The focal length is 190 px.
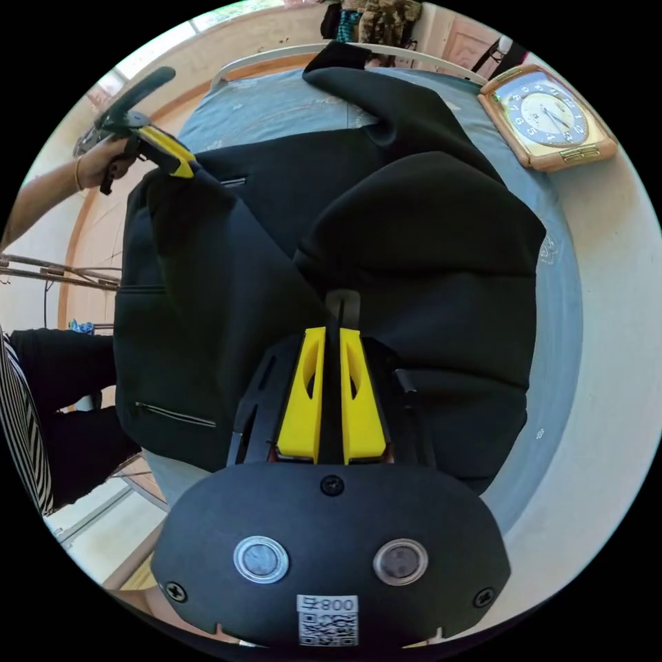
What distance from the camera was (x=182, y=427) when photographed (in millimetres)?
205

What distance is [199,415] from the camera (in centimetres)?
20.3

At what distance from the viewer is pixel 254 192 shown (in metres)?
0.178

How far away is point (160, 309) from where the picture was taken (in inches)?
7.41

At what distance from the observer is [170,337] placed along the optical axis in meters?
0.195

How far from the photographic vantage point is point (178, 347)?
0.197 metres

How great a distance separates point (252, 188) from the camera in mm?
180
